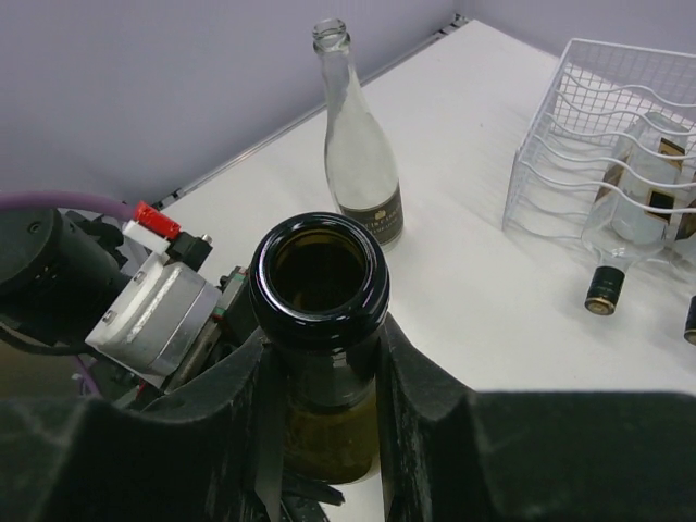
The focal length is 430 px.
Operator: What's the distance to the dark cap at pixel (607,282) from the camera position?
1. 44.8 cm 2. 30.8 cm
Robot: 1
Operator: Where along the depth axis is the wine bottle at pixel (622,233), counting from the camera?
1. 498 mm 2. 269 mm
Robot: 1
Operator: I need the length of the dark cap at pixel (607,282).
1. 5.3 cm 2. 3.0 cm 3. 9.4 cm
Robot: 1
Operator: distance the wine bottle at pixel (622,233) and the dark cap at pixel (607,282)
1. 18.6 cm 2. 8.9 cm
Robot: 2
